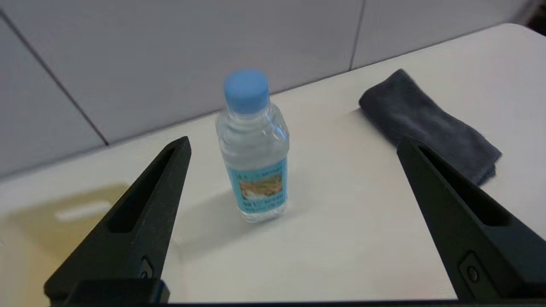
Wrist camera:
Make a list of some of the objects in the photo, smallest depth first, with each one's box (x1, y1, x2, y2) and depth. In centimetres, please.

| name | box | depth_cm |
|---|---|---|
| clear plastic water bottle | [216, 70, 289, 223] | 21.4 |
| dark gray folded cloth | [359, 70, 502, 185] | 38.2 |

